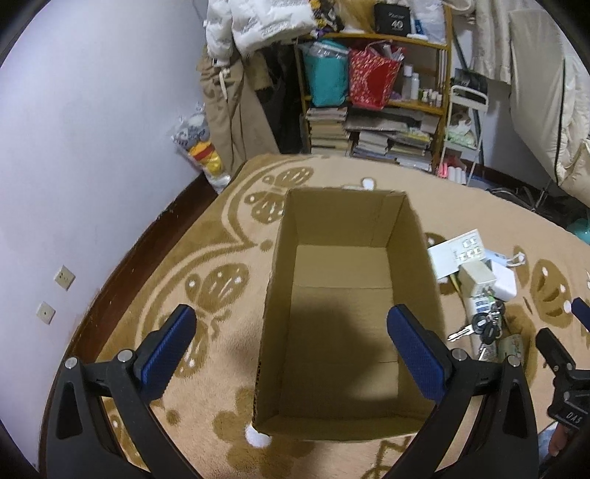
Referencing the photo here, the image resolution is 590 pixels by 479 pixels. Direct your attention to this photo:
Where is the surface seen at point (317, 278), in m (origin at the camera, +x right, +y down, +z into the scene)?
(0.034, 0.052, 0.309)

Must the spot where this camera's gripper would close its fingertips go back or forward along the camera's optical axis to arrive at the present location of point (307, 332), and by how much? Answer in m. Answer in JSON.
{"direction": "forward", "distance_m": 0.134}

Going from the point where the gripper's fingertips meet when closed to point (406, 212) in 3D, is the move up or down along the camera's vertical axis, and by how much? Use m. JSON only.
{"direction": "up", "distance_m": 0.068}

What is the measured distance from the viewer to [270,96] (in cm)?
102.1

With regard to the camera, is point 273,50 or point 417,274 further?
point 273,50

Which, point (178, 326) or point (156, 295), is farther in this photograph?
point (156, 295)

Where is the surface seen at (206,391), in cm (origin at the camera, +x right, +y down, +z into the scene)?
(-11.0, 19.4, 23.0)

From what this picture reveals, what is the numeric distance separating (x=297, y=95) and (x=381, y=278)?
1.051 metres

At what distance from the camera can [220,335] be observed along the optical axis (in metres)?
0.284

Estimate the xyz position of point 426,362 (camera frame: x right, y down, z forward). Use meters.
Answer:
(0.050, 0.045, 0.065)

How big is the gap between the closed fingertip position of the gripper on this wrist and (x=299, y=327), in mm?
157

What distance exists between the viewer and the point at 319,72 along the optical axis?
2.544 feet

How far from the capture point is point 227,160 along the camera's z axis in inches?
43.16

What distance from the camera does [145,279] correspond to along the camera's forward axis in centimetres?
103.4

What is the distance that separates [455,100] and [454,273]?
2.915 feet

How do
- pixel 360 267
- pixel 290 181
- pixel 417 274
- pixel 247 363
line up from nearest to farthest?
pixel 417 274 → pixel 247 363 → pixel 360 267 → pixel 290 181

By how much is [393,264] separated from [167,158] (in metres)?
1.172

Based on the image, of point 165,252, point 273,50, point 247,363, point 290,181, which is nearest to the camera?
point 247,363

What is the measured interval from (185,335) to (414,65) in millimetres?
1330

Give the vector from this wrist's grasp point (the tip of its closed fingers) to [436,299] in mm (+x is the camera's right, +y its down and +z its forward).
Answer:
(125, 16, 34)

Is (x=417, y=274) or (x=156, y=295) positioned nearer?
(x=417, y=274)

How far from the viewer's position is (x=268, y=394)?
0.165m

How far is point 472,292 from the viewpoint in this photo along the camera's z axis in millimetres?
231

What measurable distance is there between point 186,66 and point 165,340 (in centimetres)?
136.0

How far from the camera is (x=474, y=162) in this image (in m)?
0.794

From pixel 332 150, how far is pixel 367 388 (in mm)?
1126

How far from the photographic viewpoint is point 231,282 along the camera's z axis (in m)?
0.342
